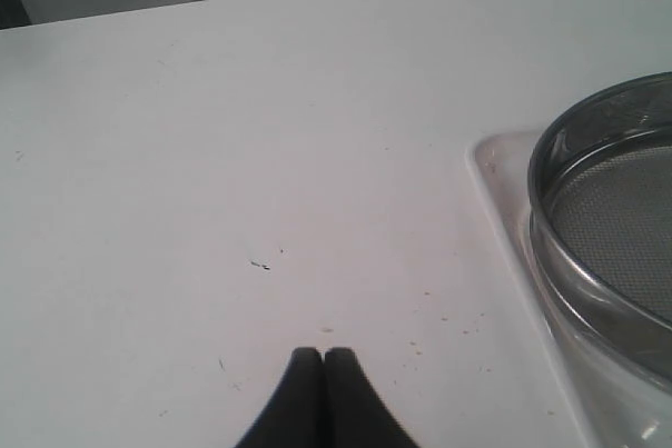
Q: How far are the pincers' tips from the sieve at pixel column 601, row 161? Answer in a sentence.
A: It measures 11.3 inches.
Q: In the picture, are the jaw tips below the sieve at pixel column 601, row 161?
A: Yes.
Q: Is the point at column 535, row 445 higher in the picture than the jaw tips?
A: No.
